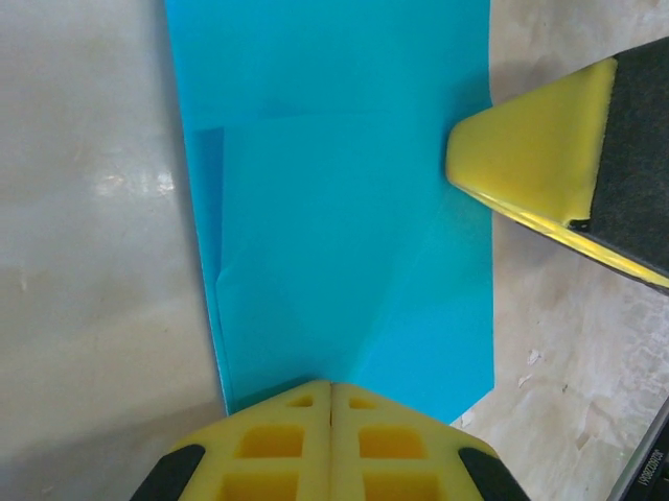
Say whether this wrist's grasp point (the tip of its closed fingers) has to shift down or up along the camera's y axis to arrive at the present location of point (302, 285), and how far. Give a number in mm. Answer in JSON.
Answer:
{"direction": "up", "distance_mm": 28}

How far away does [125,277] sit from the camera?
0.066 metres

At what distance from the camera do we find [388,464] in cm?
6.0

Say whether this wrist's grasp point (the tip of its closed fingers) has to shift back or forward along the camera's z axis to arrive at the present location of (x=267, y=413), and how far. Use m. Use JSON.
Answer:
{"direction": "back", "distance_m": 0.018}

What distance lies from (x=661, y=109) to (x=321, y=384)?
0.087 metres

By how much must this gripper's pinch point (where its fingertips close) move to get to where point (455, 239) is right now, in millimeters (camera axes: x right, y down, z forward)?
(36, -38, 26)

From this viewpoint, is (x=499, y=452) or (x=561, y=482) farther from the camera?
(x=561, y=482)

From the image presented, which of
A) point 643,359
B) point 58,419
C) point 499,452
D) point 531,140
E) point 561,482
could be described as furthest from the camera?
point 643,359

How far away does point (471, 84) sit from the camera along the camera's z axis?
0.380ft

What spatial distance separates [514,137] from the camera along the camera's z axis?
0.095 m

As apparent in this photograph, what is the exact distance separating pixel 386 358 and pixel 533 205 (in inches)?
2.03

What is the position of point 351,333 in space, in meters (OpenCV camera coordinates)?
(0.006, 0.019, 0.098)

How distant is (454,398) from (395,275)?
5.4 cm

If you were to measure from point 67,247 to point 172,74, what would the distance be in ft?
0.106

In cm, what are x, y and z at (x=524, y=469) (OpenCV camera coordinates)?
(8.4, 9.2, 17.4)

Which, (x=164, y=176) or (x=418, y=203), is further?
(x=418, y=203)

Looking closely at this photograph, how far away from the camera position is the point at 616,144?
0.269ft

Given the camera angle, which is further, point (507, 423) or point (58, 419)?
point (507, 423)

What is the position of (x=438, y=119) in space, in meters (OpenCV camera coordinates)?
(0.029, -0.036, 0.109)

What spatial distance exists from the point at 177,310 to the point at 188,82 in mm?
39

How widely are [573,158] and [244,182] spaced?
0.067 meters

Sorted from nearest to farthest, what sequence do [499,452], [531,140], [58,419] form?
[58,419]
[531,140]
[499,452]

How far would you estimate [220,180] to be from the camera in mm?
73

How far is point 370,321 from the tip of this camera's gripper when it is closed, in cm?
2.2

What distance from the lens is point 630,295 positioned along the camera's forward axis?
24.1 centimetres

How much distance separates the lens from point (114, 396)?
67 millimetres

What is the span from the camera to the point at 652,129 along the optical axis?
80 mm
